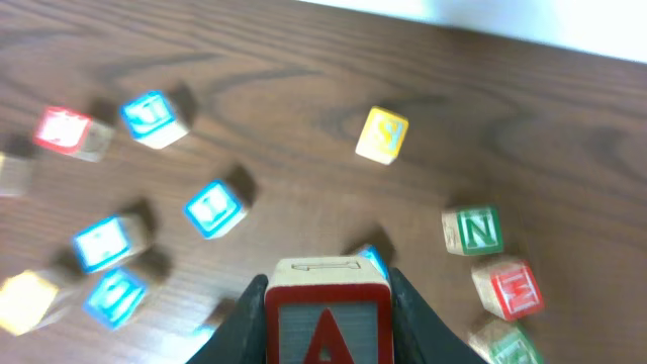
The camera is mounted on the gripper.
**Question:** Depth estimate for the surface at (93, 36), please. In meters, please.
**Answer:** 0.288 meters.

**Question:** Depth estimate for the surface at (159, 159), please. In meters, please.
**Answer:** 0.273 meters.

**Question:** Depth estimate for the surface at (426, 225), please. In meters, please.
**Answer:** 0.264 meters.

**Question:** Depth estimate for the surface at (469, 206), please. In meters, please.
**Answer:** 0.266 meters.

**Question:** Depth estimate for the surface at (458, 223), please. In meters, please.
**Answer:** 0.234 meters.

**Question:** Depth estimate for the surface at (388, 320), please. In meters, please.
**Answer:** 0.076 meters.

